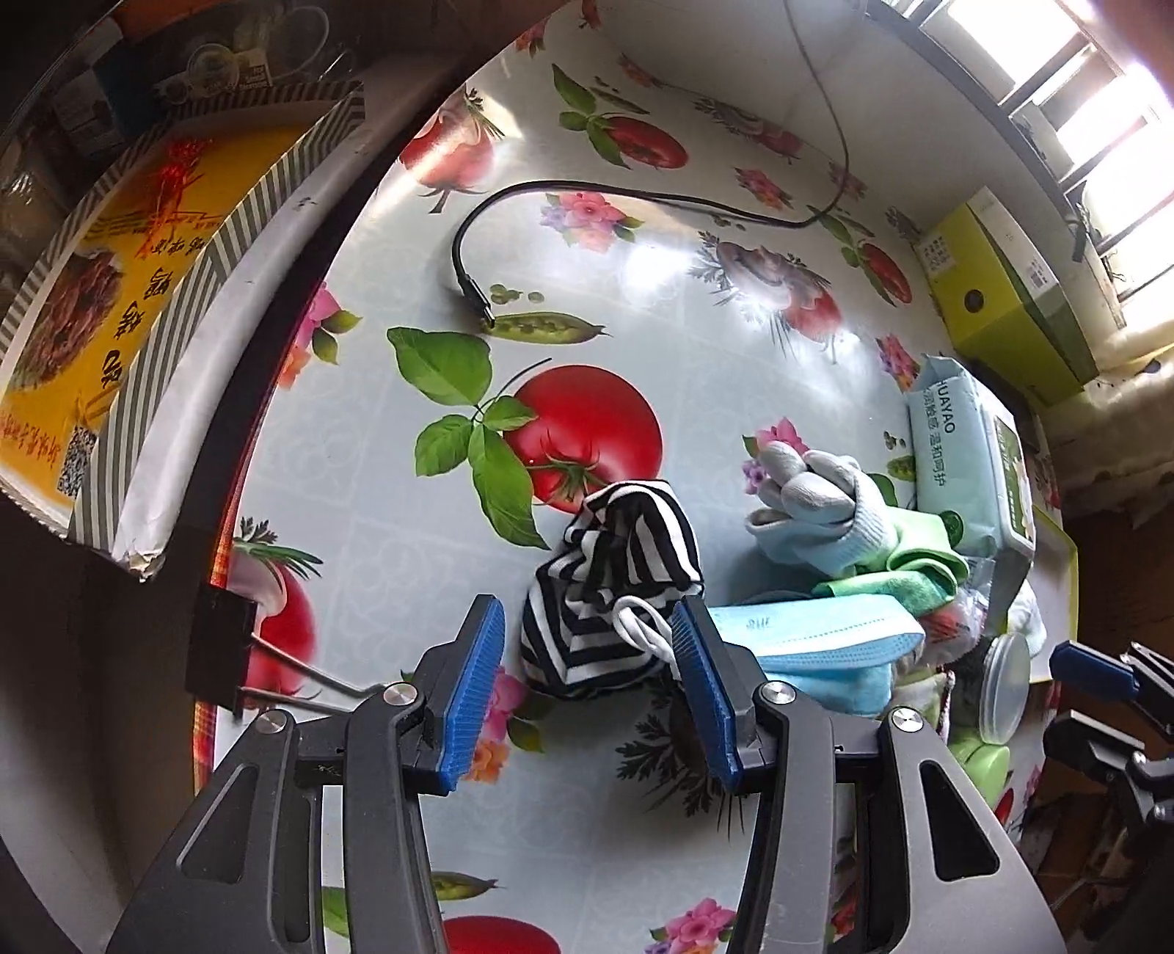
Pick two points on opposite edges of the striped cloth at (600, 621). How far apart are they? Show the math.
True size ≈ 8.3 cm
Edge pixels: (564, 698), (666, 482)
Size in pixels = sqrt((666 - 564)^2 + (698 - 482)^2) = 239 px
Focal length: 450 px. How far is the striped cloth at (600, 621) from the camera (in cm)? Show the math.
Depth = focal length * true size / size in pixels = 450 * 8.3 / 239 = 15.6 cm
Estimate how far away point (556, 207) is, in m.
0.22
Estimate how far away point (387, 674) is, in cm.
14.8
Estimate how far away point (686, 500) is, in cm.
19.5
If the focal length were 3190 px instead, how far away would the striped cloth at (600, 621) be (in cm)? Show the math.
Depth = focal length * true size / size in pixels = 3190 * 8.3 / 239 = 110.8 cm
